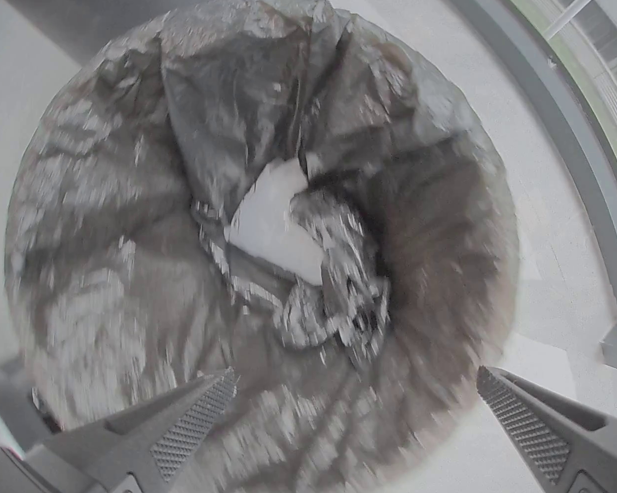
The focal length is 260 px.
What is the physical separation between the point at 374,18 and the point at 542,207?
1.314 feet

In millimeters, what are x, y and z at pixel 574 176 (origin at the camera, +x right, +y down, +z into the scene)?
(436, -119, 279)

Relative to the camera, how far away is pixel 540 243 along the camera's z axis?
28.7 centimetres

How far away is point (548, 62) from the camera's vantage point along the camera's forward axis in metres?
0.252

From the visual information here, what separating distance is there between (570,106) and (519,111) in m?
0.097

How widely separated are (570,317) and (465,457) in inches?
11.52

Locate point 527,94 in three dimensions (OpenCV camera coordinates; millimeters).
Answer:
(354, -259, 293)

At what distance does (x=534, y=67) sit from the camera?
0.256m

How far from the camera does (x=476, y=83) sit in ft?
0.988

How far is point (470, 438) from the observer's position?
0.295 metres

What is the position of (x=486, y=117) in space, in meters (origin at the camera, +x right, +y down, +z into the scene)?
(0.257, -0.196, 0.299)

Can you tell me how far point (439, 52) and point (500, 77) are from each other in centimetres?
11.4

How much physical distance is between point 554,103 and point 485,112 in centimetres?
13.0

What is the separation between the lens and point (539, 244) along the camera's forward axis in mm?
287

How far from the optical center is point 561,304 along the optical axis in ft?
0.925

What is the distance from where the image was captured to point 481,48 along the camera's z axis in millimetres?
302

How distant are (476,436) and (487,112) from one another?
510 millimetres

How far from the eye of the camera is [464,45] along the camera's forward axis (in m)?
0.304
